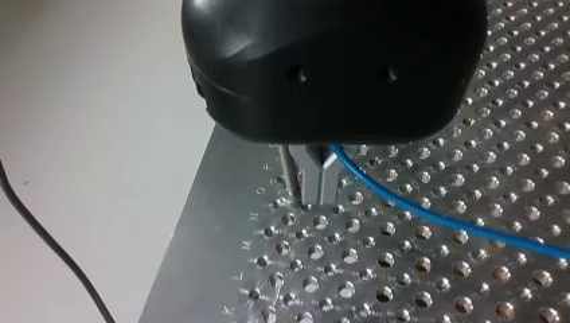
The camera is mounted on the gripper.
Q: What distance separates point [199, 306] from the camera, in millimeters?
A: 230 millimeters
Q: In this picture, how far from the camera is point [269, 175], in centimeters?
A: 27.8 centimeters
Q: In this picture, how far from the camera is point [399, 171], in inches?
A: 10.5 inches
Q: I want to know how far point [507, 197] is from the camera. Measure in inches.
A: 9.8 inches
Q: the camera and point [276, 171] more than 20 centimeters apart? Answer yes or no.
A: yes
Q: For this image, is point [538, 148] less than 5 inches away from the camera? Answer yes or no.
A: no
